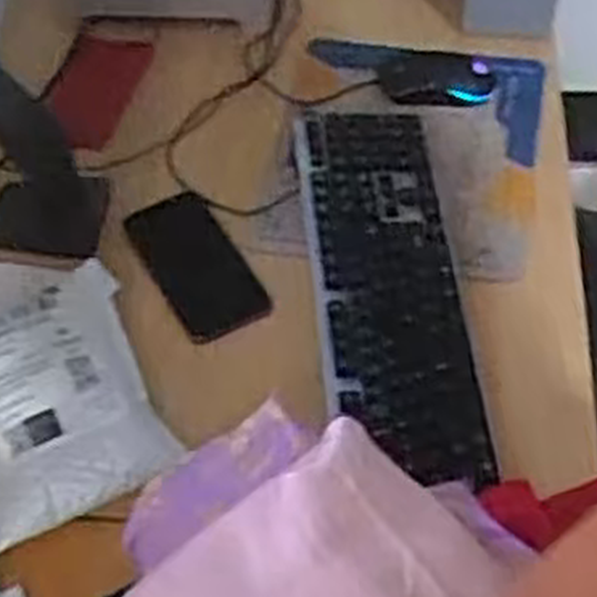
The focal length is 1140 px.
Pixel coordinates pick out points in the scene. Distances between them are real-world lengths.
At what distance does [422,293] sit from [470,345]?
60 mm

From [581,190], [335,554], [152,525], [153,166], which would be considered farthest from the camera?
[581,190]

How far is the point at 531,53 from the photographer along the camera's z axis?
120.2cm

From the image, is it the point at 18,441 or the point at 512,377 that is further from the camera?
the point at 512,377

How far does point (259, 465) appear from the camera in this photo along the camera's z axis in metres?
0.717

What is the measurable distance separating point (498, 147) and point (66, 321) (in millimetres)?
460

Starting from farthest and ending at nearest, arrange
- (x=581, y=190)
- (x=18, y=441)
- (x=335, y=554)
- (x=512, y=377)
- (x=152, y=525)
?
(x=581, y=190) > (x=512, y=377) > (x=18, y=441) > (x=152, y=525) > (x=335, y=554)

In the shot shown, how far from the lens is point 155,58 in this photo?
1184 millimetres

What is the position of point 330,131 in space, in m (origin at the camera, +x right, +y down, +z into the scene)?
(0.030, -0.156, 1.060)

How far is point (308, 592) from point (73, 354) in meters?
0.354

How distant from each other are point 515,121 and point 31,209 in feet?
1.539

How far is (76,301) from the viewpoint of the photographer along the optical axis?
90.4cm

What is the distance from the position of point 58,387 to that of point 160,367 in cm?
10.0

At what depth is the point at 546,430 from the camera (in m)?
0.891

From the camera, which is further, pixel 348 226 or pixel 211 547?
pixel 348 226

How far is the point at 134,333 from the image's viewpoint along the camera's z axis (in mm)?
915

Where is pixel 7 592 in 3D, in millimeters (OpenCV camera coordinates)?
(-200, 202, 782)

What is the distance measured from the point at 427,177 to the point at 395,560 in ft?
1.694

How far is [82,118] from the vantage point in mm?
1232

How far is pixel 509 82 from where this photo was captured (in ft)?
3.721

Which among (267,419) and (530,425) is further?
(530,425)

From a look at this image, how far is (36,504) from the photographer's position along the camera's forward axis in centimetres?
80.8

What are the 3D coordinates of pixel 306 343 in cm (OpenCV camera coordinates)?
(0.7, 3.8, 95.5)
